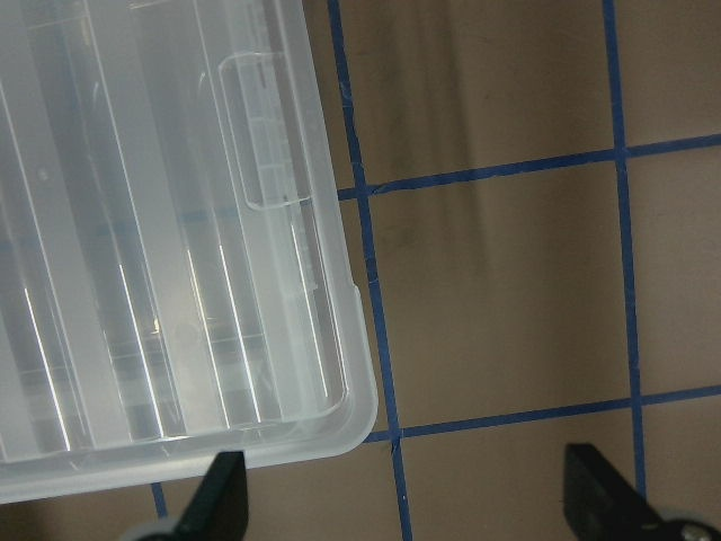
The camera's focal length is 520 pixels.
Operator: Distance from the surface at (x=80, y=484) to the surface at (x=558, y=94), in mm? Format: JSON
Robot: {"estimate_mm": 487}
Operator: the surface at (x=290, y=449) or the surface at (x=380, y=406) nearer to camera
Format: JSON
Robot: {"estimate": "surface at (x=290, y=449)"}
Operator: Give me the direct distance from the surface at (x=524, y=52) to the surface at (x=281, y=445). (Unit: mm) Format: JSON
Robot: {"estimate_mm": 386}
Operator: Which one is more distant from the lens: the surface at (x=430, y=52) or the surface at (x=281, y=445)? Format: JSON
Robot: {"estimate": "surface at (x=430, y=52)"}
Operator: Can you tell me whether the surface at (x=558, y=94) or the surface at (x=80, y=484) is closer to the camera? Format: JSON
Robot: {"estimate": "surface at (x=80, y=484)"}
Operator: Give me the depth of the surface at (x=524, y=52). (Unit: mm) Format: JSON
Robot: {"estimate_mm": 466}
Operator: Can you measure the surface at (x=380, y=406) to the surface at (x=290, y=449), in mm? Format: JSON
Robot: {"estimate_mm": 202}
